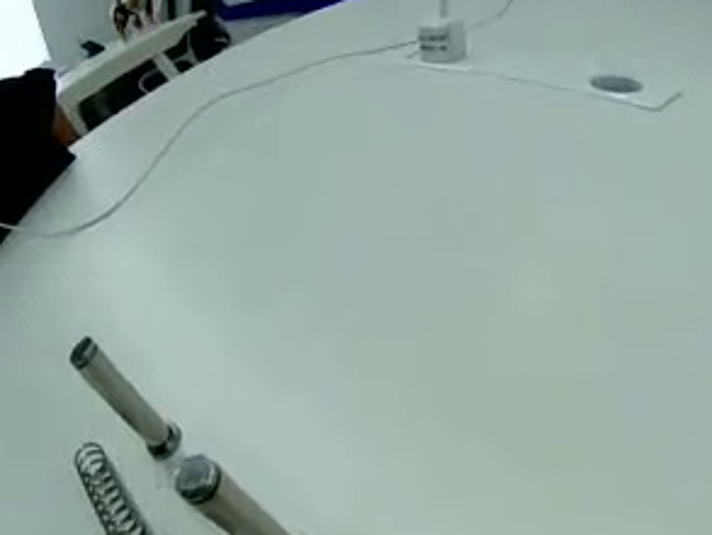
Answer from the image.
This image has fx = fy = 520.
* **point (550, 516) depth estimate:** 126 mm.
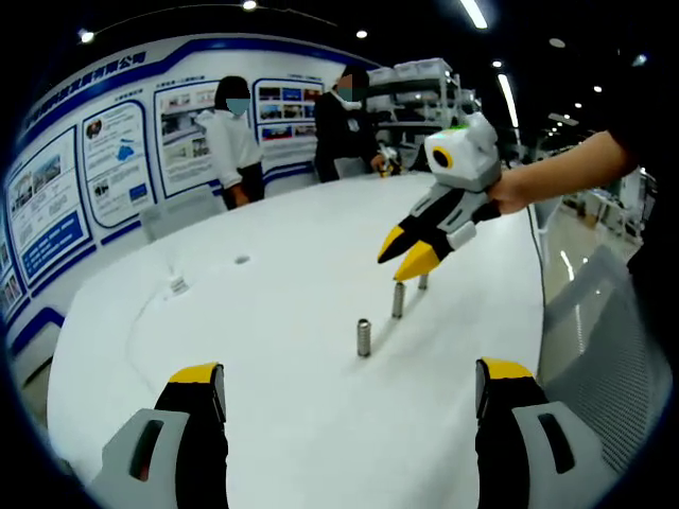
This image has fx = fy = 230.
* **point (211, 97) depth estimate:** 1400 mm.
